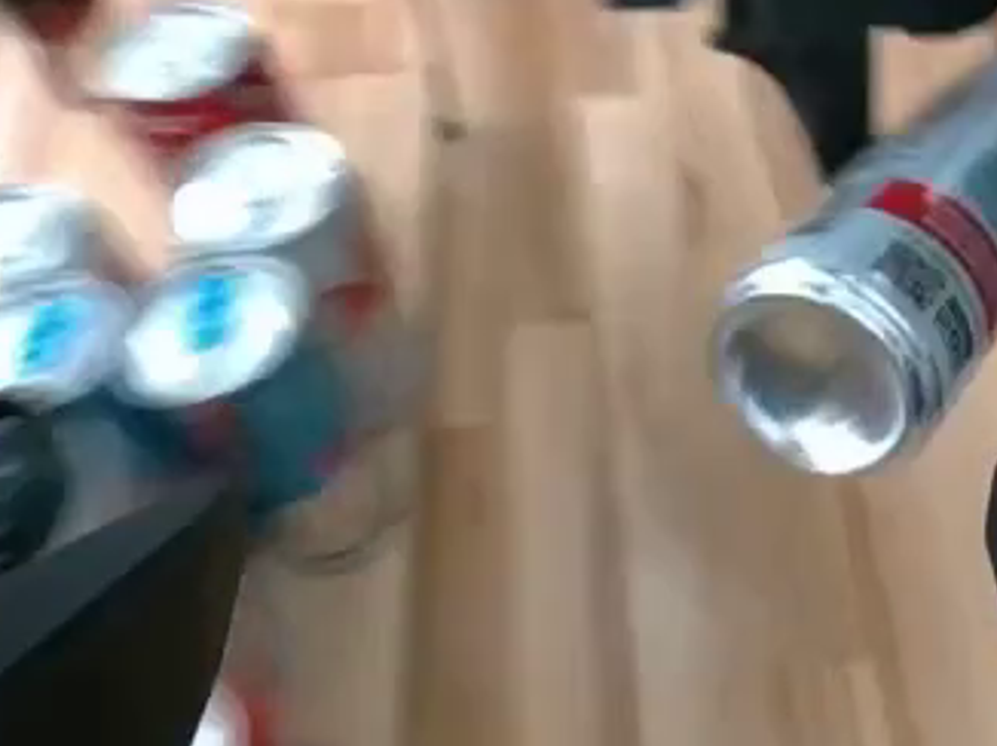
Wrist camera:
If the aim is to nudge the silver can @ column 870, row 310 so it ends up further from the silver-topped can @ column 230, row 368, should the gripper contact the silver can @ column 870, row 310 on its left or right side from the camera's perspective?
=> left
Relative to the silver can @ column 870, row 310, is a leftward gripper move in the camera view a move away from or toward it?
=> away from
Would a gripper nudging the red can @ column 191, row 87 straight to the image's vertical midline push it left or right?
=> right
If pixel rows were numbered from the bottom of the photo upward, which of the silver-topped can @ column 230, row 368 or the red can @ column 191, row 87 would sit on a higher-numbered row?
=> the red can
